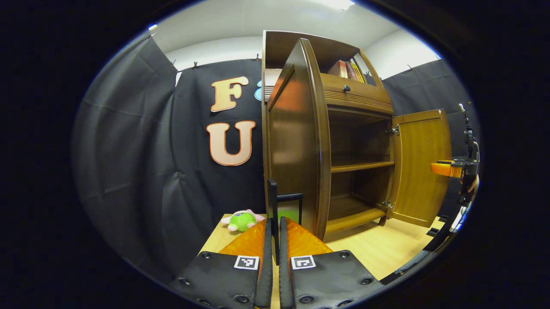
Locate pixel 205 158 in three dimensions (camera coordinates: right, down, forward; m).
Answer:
(-0.453, 0.015, 0.824)

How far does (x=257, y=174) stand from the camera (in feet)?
2.84

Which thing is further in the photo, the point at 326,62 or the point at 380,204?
the point at 326,62

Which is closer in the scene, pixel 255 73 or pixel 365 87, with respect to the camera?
pixel 365 87

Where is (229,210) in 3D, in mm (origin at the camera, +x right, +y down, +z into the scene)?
(-318, 435, 869)

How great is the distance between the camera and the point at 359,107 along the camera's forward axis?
0.38 meters

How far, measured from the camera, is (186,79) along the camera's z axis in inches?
30.31

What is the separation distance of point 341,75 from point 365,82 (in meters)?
0.14

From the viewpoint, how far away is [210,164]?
831 mm

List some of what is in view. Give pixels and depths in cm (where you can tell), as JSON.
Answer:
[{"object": "thin dark handle", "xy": [272, 201]}, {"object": "green toy", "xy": [241, 220], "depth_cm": 55.6}]

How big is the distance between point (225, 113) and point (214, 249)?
0.86 metres

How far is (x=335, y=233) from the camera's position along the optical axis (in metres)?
0.49

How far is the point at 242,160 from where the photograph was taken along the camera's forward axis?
0.86 metres

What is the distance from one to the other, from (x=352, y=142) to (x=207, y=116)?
3.106 feet

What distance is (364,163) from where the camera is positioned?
0.52 metres

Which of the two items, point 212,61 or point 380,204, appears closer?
point 380,204

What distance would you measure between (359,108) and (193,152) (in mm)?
934

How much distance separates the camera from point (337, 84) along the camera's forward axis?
378 mm
